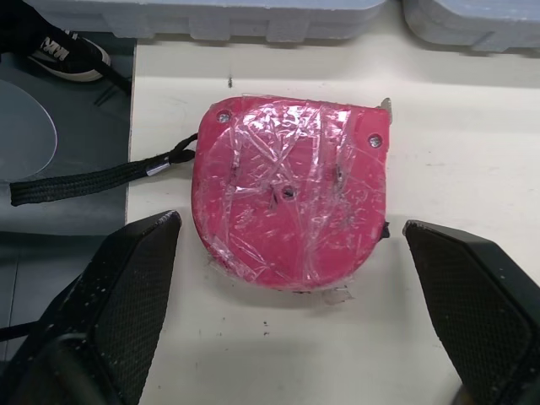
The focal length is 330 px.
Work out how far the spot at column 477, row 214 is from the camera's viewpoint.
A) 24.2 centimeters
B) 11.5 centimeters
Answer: B) 11.5 centimeters
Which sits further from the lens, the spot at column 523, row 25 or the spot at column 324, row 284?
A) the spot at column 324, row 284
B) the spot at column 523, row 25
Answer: B) the spot at column 523, row 25
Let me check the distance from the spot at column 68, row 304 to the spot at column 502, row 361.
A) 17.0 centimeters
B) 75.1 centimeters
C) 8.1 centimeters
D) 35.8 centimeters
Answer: C) 8.1 centimeters
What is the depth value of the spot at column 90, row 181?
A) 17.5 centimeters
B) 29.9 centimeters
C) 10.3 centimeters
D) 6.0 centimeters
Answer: C) 10.3 centimeters
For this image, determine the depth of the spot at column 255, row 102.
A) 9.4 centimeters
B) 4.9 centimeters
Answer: A) 9.4 centimeters
